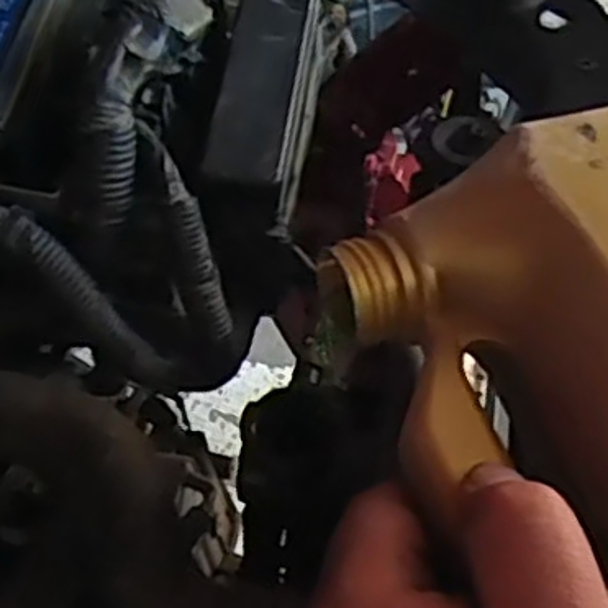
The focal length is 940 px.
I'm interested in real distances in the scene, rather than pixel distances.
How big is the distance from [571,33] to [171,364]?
285 mm

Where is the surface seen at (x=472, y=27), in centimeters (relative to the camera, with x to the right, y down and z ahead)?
(9.6, -15.8, 54.0)

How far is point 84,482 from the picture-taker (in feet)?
1.332

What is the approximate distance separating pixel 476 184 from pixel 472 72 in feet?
0.868

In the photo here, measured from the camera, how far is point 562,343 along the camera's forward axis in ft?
0.997

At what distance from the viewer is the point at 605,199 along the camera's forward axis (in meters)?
0.300

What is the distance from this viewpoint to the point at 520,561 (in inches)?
9.24

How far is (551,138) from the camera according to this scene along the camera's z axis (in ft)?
1.035

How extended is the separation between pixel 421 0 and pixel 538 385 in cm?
33.3

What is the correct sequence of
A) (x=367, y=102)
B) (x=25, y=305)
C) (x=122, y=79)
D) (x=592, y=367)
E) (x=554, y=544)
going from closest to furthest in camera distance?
(x=554, y=544), (x=592, y=367), (x=122, y=79), (x=25, y=305), (x=367, y=102)

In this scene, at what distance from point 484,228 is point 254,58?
207 mm

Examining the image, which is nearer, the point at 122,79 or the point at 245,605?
the point at 245,605

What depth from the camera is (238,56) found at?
471mm

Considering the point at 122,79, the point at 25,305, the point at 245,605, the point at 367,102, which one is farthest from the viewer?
the point at 367,102

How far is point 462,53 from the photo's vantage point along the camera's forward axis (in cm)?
55.7

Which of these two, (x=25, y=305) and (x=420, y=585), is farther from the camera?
(x=25, y=305)

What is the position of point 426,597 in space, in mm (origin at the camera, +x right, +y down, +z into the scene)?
(31, 75, 246)

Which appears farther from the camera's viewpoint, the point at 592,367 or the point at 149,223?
the point at 149,223

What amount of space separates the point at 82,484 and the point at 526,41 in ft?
1.083

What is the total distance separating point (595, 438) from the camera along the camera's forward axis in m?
0.292

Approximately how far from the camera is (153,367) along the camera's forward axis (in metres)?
0.451

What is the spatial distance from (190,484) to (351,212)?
24.9 cm

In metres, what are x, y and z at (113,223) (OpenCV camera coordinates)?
(-0.087, -0.037, 0.427)
